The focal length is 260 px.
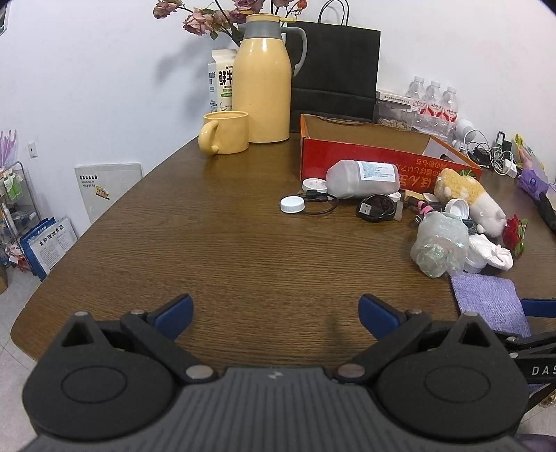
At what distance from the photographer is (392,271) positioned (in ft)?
0.775

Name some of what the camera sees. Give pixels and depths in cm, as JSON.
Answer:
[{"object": "yellow thermos", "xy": [262, 83], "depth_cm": 49.2}, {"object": "toppled white bottle", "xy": [361, 179], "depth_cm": 30.0}, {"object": "red cardboard box", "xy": [348, 153], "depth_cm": 35.7}]

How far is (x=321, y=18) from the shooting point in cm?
57.4

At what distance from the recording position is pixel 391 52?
23.77 inches

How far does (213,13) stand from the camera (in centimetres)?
49.8

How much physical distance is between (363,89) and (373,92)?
0.094 feet

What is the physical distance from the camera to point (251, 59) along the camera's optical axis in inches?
18.29

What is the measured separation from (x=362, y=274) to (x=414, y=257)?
0.198 feet

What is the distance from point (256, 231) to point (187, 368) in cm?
22.8

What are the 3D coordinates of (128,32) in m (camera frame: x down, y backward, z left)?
(-0.718, -0.608, 0.534)

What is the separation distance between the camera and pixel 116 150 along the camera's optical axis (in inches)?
34.55

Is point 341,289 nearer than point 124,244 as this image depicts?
Yes

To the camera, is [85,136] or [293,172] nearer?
[293,172]

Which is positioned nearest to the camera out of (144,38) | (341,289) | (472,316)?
(472,316)

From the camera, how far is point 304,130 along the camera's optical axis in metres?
0.396

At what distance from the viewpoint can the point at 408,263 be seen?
0.806 feet

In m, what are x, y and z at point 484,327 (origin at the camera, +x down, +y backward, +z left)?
(0.036, -0.068, -0.077)

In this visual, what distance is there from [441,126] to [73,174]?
1546mm
